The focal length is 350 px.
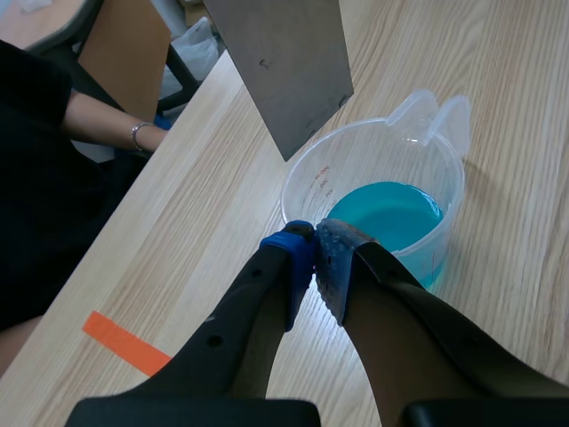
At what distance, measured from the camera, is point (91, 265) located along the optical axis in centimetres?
36.5

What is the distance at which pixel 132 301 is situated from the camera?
1.046ft

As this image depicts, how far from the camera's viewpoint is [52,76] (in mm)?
622

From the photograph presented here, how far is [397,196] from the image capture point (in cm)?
23.6

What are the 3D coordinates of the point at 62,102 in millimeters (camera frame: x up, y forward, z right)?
(217, 635, -411)

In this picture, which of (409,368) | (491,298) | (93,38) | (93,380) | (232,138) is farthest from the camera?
(93,38)

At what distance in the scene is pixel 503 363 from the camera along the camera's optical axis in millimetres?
61

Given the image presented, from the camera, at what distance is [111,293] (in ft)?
1.093

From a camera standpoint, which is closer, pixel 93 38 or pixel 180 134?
pixel 180 134

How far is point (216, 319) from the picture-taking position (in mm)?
73

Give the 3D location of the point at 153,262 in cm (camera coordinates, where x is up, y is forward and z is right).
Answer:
(-4.0, 33.3, -12.7)

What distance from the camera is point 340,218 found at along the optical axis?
24.4 cm

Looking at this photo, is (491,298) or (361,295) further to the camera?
(491,298)

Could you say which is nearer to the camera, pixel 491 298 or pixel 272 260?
pixel 272 260

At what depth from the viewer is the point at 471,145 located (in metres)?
0.268

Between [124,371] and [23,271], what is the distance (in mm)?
282

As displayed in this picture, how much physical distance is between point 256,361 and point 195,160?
0.340 metres

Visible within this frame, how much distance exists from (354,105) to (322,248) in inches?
10.01

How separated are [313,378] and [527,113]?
9.88 inches

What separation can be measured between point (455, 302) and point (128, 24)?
1.313 m

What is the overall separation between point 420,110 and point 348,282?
0.142 metres

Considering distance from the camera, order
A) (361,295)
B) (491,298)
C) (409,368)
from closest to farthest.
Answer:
1. (409,368)
2. (361,295)
3. (491,298)

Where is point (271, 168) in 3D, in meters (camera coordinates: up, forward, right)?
(0.050, 0.337, -0.014)
